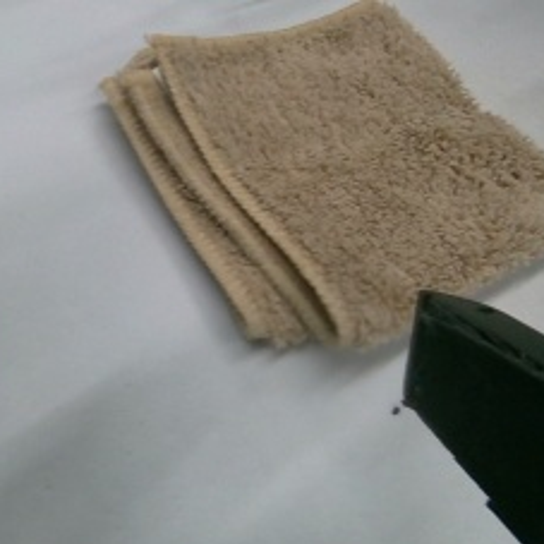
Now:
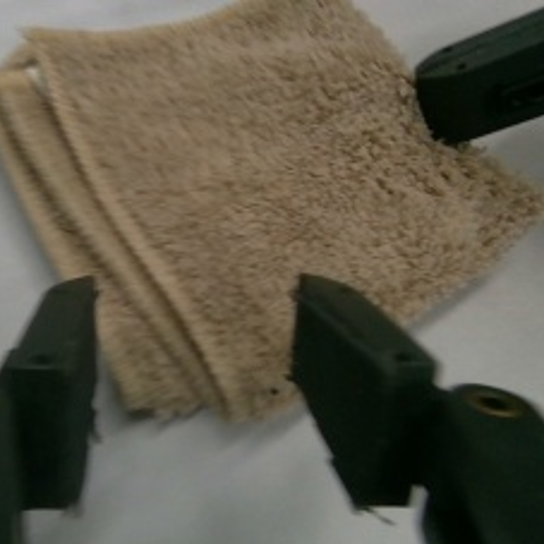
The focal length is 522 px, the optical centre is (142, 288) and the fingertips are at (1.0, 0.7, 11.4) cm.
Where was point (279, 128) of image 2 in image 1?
[362, 124]
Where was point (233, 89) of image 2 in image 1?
[319, 89]
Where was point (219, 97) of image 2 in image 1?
[308, 94]
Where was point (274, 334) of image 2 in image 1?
[374, 278]
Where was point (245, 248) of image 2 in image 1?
[341, 214]
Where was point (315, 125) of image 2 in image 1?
[391, 124]
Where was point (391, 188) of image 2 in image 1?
[467, 174]
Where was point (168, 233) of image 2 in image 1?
[276, 200]
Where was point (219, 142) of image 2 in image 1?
[313, 130]
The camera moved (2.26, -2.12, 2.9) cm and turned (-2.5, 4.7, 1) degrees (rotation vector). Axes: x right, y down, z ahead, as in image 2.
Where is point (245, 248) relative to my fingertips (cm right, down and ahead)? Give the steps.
Same point in image 1: (341, 214)
Lens distortion: small
Corrected for the turn = (341, 214) rotated by (2.5, -4.7, -1) degrees = (293, 190)
Disparity in y = 190 - 248 = -58 px
Pixels from centre = 190 - 288 = -98 px
Depth = (focal length * move down - pixels from centre * move ahead) / disparity = (522 * (-2.12) - (-98) * 2.9) / (-58) = (-1106.64 - (-284.2)) / (-58) = -822.44 / (-58) = 14.2 cm
Right of the camera = (x - centre x) * depth / focal length = (245 - 142) * 14.2 / 522 = 2.8 cm
Down from the camera = (y - centre y) * depth / focal length = (248 - 288) * 14.2 / 522 = -1.1 cm
Offset = (right, down, depth) - fingertips = (2.8, -1.1, 14.2) - (1.0, 0.7, 11.4) = (1.8, -1.8, 2.8) cm
Between the fingers? no
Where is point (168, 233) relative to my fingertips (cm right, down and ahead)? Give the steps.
Same point in image 1: (276, 200)
Lens distortion: small
Corrected for the turn = (276, 200) rotated by (2.5, -4.7, -1) degrees = (230, 176)
Disparity in x = 230 - 168 = 62 px
Pixels from centre = 230 - 142 = 88 px
Depth = (focal length * move right - pixels from centre * move ahead) / disparity = (522 * 2.26 - 88 * 2.9) / 62 = (1179.72 - 255.2) / 62 = 924.52 / 62 = 14.9 cm
Right of the camera = (x - centre x) * depth / focal length = (168 - 142) * 14.9 / 522 = 0.7 cm
Down from the camera = (y - centre y) * depth / focal length = (233 - 288) * 14.9 / 522 = -1.6 cm
Offset = (right, down, depth) - fingertips = (0.7, -1.6, 14.9) - (1.0, 0.7, 11.4) = (-0.3, -2.3, 3.5) cm
Between the fingers? no
